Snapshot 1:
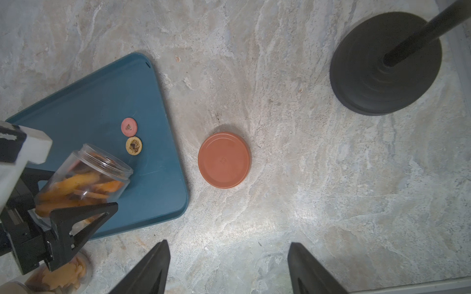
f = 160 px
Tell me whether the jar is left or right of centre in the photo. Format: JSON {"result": "left"}
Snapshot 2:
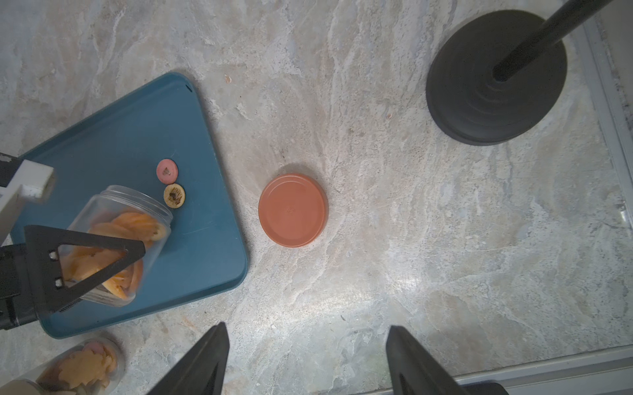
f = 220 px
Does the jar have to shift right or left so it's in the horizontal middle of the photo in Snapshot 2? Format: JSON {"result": "right"}
